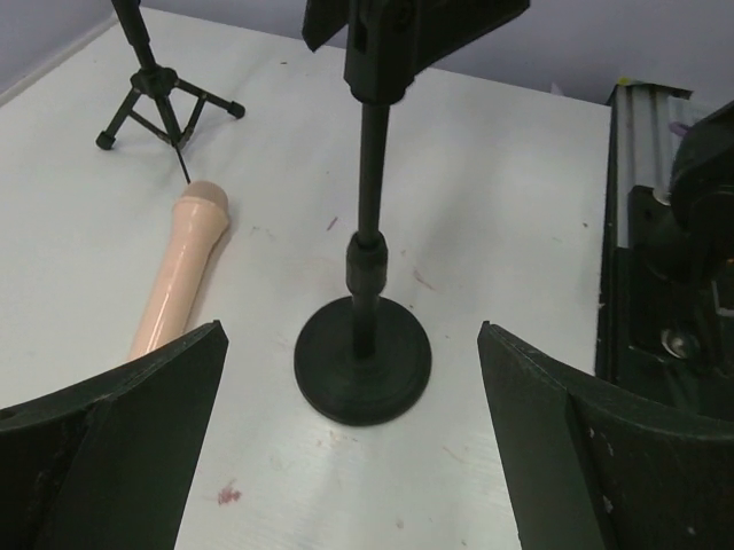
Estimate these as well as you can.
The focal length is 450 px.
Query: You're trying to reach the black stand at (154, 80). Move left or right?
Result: left
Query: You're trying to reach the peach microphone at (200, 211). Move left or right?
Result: left
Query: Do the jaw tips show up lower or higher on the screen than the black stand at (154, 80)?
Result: lower
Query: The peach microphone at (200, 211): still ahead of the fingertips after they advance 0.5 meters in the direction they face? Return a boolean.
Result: false
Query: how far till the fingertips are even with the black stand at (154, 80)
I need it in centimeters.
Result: 32.8 centimeters
